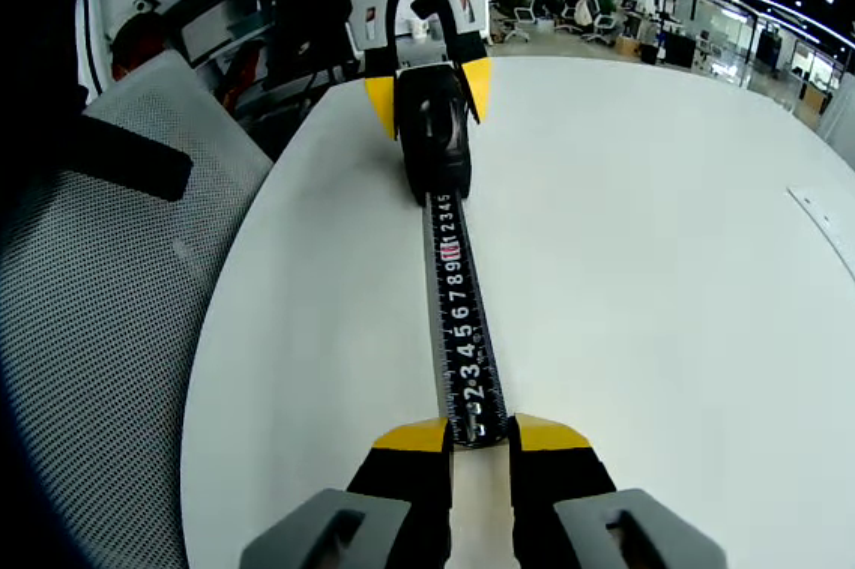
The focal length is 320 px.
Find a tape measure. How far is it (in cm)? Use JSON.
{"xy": [469, 373], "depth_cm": 12.9}
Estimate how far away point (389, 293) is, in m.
0.17
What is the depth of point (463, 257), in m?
0.17
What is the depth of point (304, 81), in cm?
81.4
